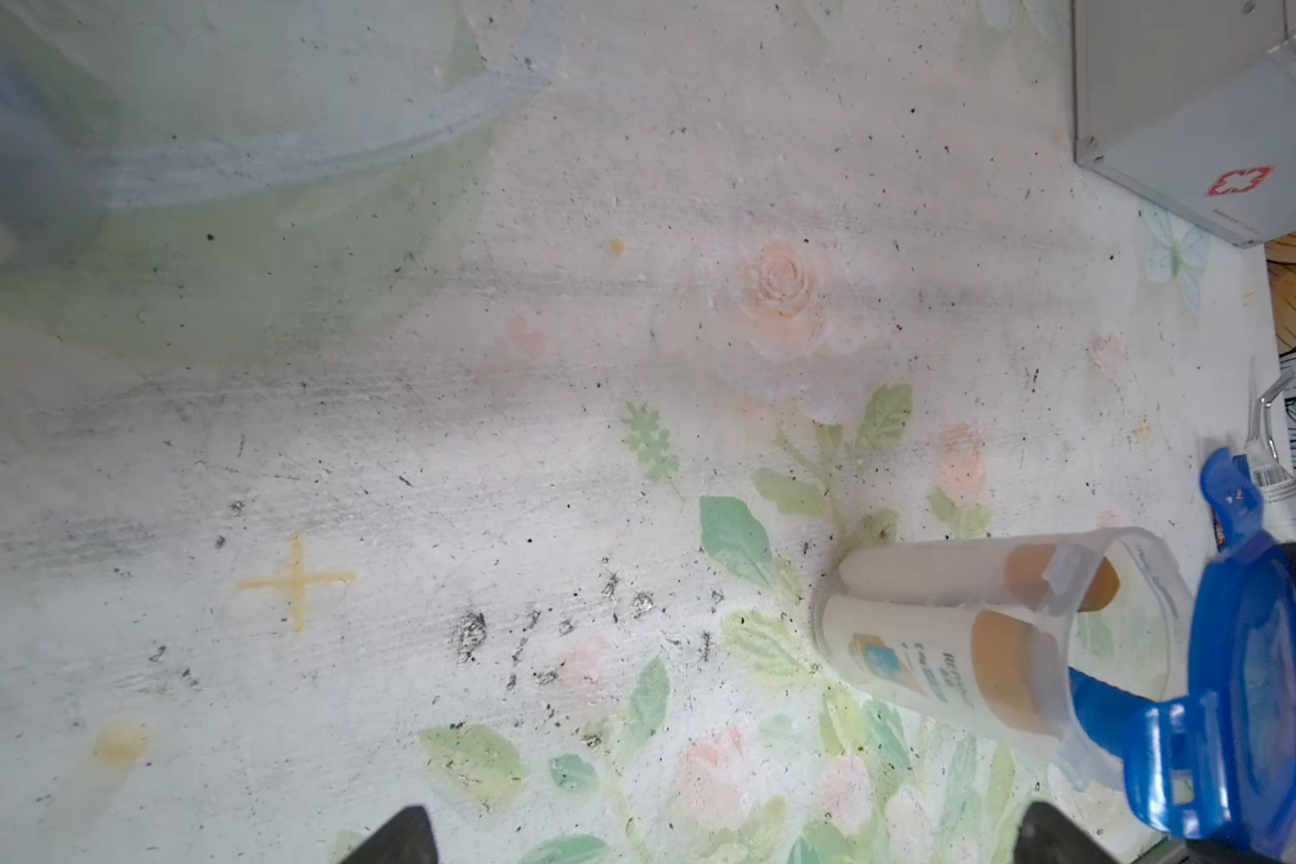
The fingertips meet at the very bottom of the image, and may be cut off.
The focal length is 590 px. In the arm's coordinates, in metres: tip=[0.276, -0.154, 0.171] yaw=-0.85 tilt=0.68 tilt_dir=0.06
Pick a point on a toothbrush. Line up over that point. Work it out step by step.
Toothbrush: pixel (1102, 692)
Where the gripper would land: (554, 661)
Error right in the image: about 0.166 m
Error up in the image: about -0.005 m
Image right, in the arm's axes = (cos(yaw), sin(yaw)) = (cos(-0.85), sin(-0.85)) = (0.660, -0.751)
Image up, in the arm's axes = (-sin(yaw), cos(yaw)) = (0.751, 0.660)
Move = error right * image right + error up * image up = 0.166 * (0.660, -0.751) + (-0.005) * (0.751, 0.660) = (0.106, -0.128) m
Goal = tip + move = (0.276, -0.154) + (0.106, -0.128) = (0.382, -0.282) m
Length of the move = sqrt(0.106^2 + (-0.128)^2) = 0.166 m
Already lined up (within 0.02 m)? 0.166 >= 0.02, so no
